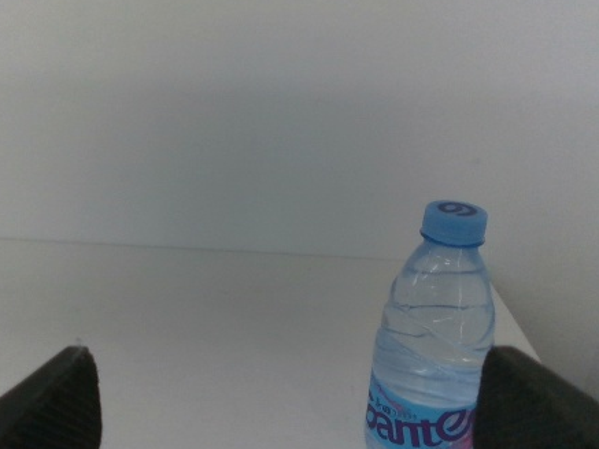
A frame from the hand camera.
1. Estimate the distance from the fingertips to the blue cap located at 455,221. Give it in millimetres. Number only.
216
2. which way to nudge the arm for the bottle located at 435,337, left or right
right
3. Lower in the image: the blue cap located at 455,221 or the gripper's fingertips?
the gripper's fingertips
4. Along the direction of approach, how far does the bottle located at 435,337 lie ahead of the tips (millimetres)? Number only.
187
